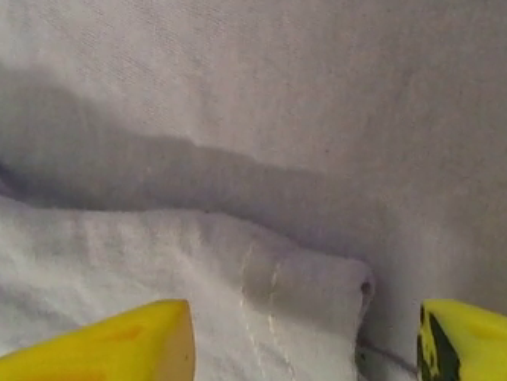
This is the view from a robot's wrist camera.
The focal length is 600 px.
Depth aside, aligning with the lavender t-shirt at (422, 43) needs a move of 1.9 centimetres right and 3.8 centimetres up.
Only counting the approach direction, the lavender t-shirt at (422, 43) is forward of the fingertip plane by 2.4 centimetres.
